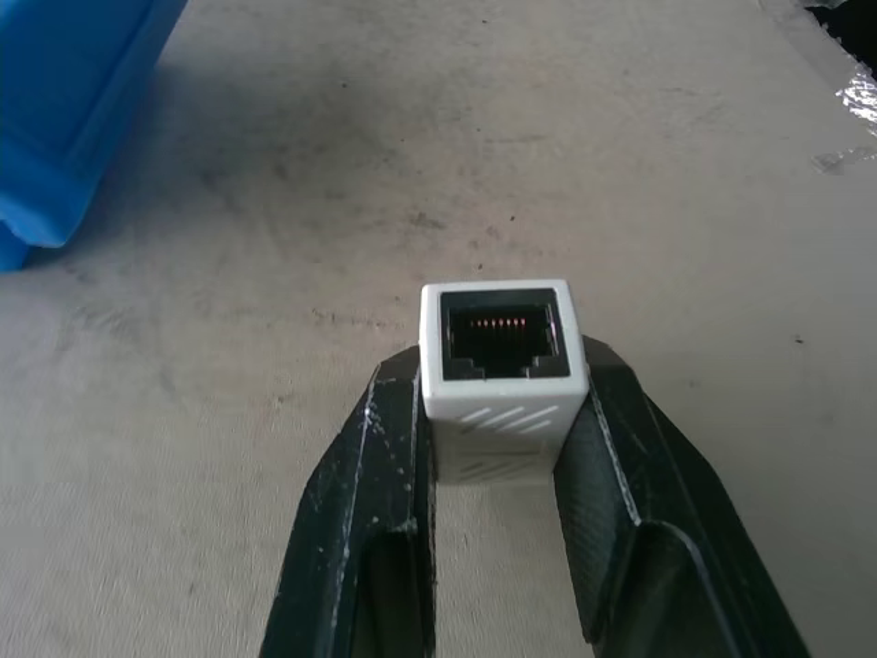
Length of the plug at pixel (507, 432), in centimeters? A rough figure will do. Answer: close to 3 centimeters
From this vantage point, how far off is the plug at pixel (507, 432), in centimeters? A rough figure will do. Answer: Approximately 8 centimeters.
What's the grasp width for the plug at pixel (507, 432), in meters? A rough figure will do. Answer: 0.02 meters
